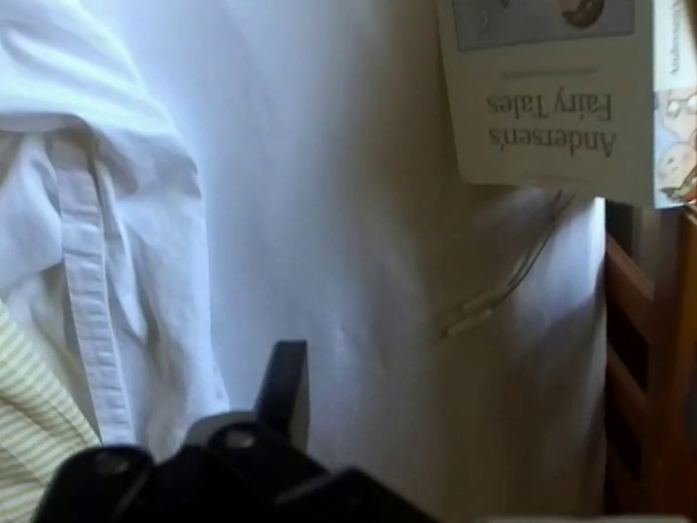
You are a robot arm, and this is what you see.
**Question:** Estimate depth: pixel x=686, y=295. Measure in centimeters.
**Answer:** 33.8

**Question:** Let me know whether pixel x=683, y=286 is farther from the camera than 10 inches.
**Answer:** Yes.

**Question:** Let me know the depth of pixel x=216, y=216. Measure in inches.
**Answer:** 16.2

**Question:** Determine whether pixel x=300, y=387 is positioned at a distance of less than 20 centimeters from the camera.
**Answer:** Yes.

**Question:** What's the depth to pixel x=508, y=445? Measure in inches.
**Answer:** 21.0

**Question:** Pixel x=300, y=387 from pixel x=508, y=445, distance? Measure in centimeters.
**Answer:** 43.2

